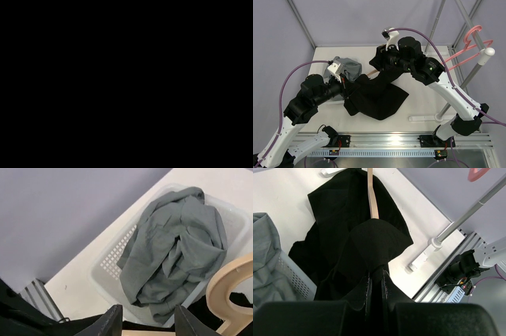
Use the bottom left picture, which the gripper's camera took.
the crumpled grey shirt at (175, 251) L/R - right
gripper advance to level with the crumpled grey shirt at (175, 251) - 28.2 centimeters
